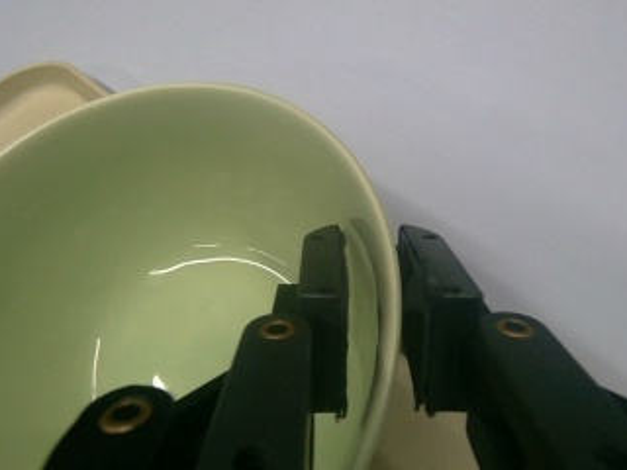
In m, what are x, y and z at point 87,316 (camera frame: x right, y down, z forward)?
(-0.085, 0.031, 0.164)

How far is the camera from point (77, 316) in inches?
6.37

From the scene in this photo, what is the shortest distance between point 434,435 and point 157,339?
102mm

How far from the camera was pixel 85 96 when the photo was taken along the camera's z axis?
0.218 metres

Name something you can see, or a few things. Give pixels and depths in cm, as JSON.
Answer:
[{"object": "pale green bowl", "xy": [114, 294], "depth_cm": 16.8}]

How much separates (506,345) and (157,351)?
129mm

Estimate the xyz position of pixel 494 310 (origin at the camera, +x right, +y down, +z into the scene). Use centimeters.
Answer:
(5.8, 2.4, 13.3)

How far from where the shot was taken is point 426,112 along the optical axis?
17.6 centimetres

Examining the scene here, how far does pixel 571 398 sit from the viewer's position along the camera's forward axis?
52 mm

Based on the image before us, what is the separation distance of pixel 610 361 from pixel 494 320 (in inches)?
3.06

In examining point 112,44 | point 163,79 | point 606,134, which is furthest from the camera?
point 112,44

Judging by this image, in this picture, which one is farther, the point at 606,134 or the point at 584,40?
the point at 584,40

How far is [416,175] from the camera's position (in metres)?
0.163

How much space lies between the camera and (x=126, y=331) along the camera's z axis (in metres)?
0.164

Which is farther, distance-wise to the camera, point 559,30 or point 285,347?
point 559,30

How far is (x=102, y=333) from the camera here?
165mm

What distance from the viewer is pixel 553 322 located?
5.01 inches

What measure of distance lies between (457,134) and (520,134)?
2.3 cm
